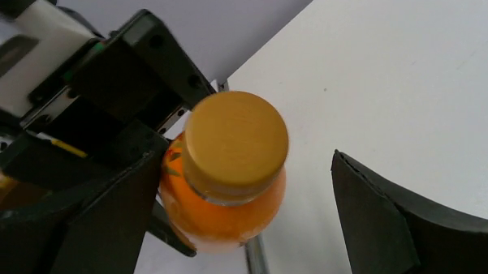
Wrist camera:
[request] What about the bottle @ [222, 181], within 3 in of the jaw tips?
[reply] Yes.
